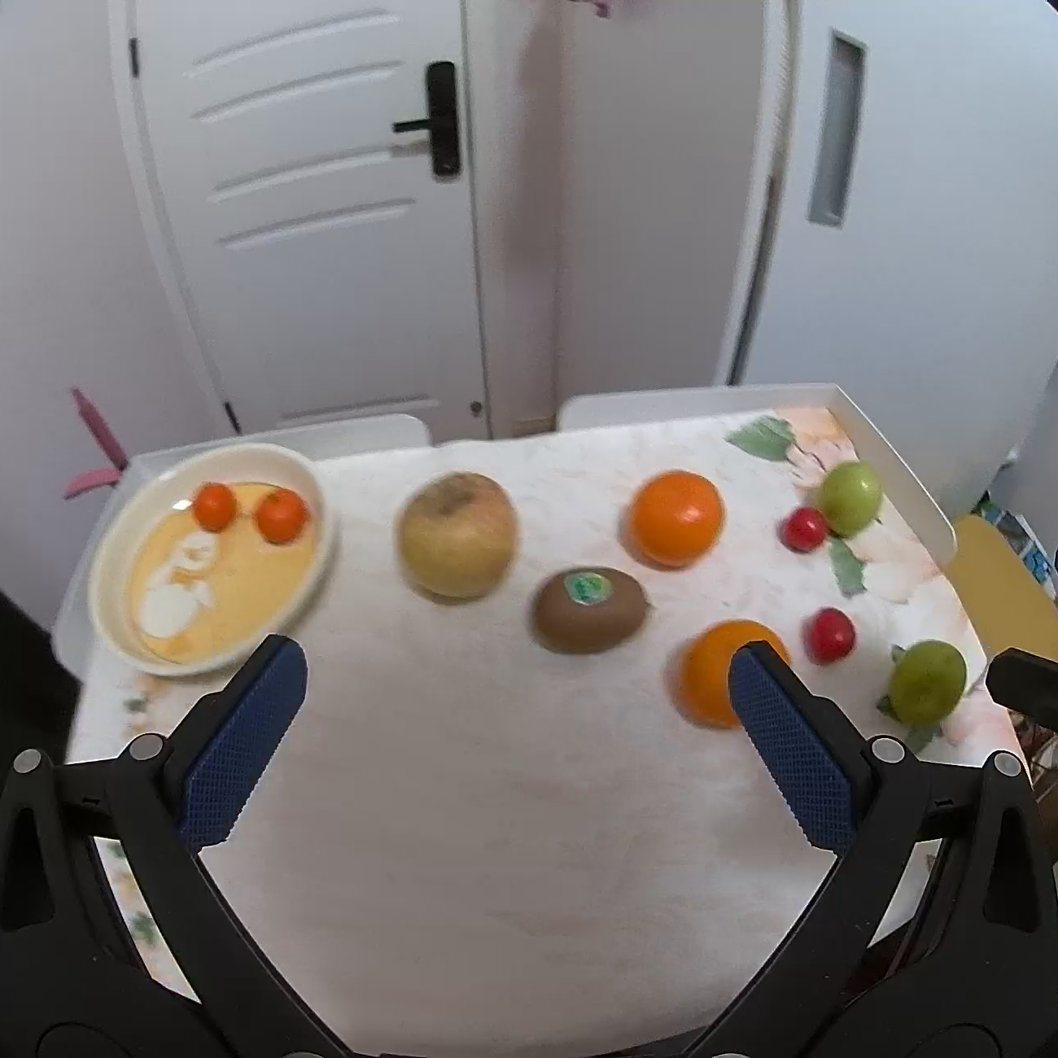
Prompt: Is the kiwi small enough across to fit a 100 millimeters opening? Yes or no?
Response: yes

Prompt: Which of the kiwi and the white plate is at the greater distance from the camera?
Response: white plate

